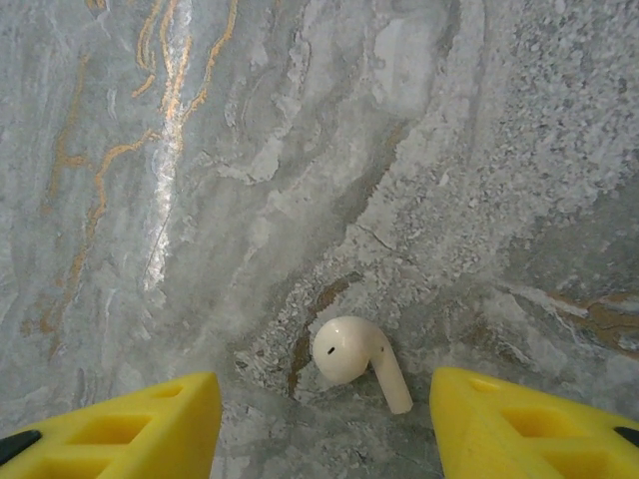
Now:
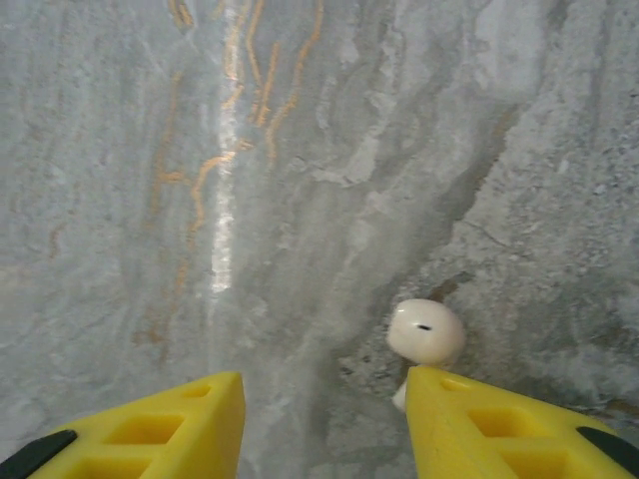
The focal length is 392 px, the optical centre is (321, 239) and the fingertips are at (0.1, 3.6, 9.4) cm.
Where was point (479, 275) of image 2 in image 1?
[368, 276]
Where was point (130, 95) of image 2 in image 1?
[33, 72]
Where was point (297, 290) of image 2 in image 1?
[196, 283]
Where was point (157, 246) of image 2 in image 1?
[54, 232]
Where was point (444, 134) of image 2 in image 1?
[342, 141]
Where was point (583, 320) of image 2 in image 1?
[455, 321]
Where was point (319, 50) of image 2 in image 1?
[230, 49]
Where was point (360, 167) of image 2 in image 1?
[264, 166]
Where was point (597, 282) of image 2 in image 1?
[468, 287]
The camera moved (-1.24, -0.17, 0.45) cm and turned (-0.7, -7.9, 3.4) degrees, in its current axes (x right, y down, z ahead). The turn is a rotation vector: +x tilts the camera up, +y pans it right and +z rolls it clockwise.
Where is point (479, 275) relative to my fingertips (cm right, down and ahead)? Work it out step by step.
In image 1: (368, 276)
Lens distortion: small
Corrected for the turn = (368, 276) rotated by (0.7, 7.9, -3.4) degrees = (426, 268)
Disparity in x = 426 - 479 = -53 px
Pixels from centre = 426 - 321 = 105 px
Depth = (focal length * move right - pixels from centre * move ahead) / disparity = (392 * (-1.24) - 105 * 0.45) / (-53) = (-486.08 - 47.25) / (-53) = -533.33 / (-53) = 10.1 cm
Right of the camera = (x - centre x) * depth / focal length = (479 - 321) * 10.1 / 392 = 4.1 cm
Down from the camera = (y - centre y) * depth / focal length = (275 - 239) * 10.1 / 392 = 0.9 cm
From the fingertips = (right, down, depth) - fingertips = (4.1, 0.9, 10.1) - (0.1, 3.6, 9.4) = (4.0, -2.7, 0.7) cm
Would closing now pinch that exact spot? no
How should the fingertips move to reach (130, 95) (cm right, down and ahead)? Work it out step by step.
In image 1: (33, 72)
Lens distortion: small
Corrected for the turn = (33, 72) rotated by (0.7, 7.9, -3.4) degrees = (99, 95)
Disparity in x = 99 - 130 = -31 px
Pixels from centre = 99 - 321 = -222 px
Depth = (focal length * move right - pixels from centre * move ahead) / disparity = (392 * (-1.24) - (-222) * 0.45) / (-31) = (-486.08 - (-99.9)) / (-31) = -386.18 / (-31) = 12.5 cm
Right of the camera = (x - centre x) * depth / focal length = (130 - 321) * 12.5 / 392 = -6.1 cm
Down from the camera = (y - centre y) * depth / focal length = (95 - 239) * 12.5 / 392 = -4.6 cm
From the fingertips = (right, down, depth) - fingertips = (-6.1, -4.6, 12.5) - (0.1, 3.6, 9.4) = (-6.2, -8.2, 3.1) cm
Would closing now pinch that exact spot? no
